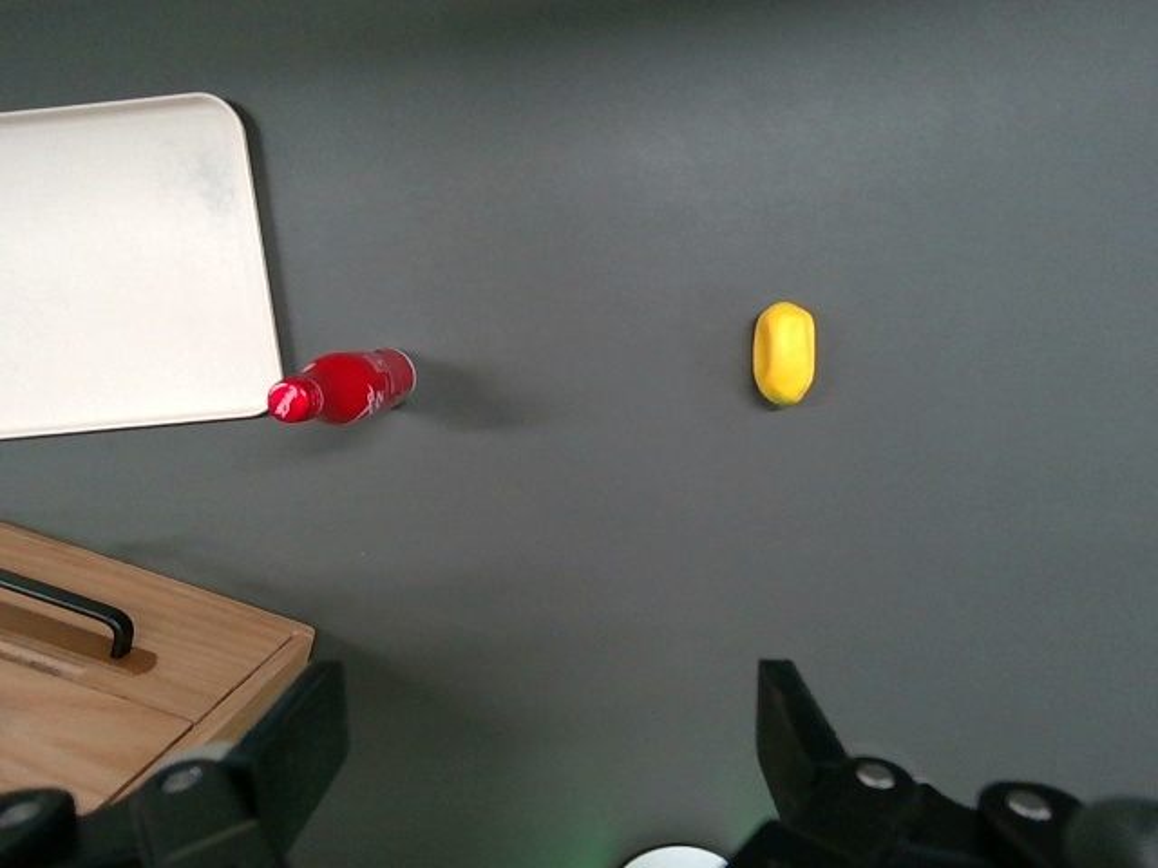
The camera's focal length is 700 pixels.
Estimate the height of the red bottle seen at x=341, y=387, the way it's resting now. In this pose, the height of the red bottle seen at x=341, y=387 is 7.3 in.
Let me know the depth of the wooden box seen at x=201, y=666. The wooden box seen at x=201, y=666 lies at roughly 21.3 in from the camera.
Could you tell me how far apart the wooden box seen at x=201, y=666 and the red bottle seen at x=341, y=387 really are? Taking depth into account, the wooden box seen at x=201, y=666 and the red bottle seen at x=341, y=387 are 10.3 in apart.
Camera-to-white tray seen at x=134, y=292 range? The white tray seen at x=134, y=292 has a depth from the camera of 23.7 in.
